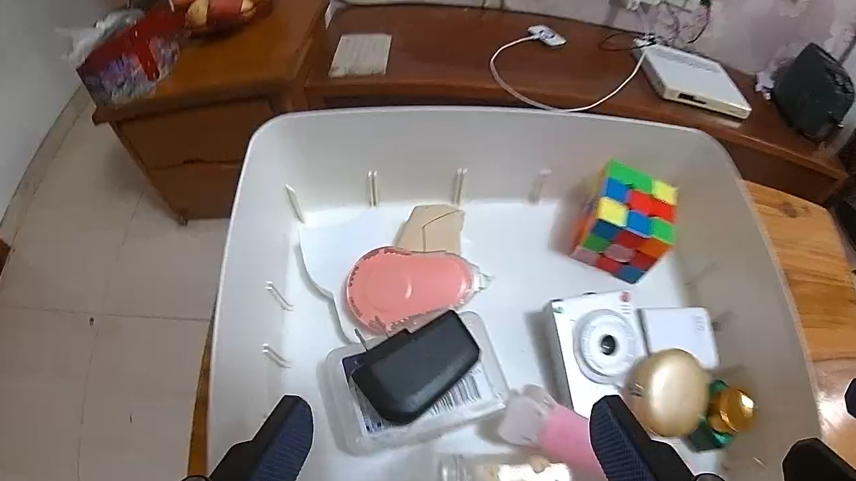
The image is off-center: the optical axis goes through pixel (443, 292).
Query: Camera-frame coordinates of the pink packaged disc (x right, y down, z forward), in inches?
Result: (-0.9, -0.1, 8.7)
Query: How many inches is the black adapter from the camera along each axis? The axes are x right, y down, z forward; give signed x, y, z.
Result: (-0.5, 1.3, 7.3)
